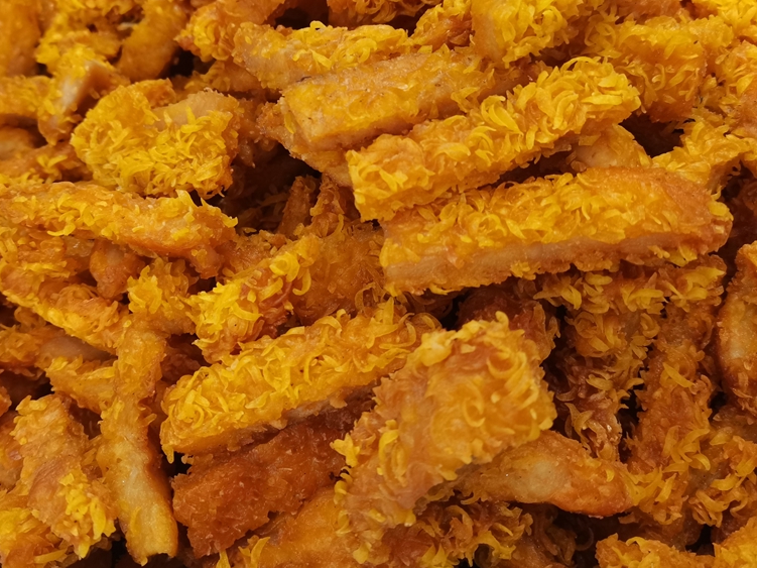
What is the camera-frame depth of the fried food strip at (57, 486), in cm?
25.9
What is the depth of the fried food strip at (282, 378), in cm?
22.8
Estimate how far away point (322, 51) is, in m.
0.250
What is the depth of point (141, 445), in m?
0.260
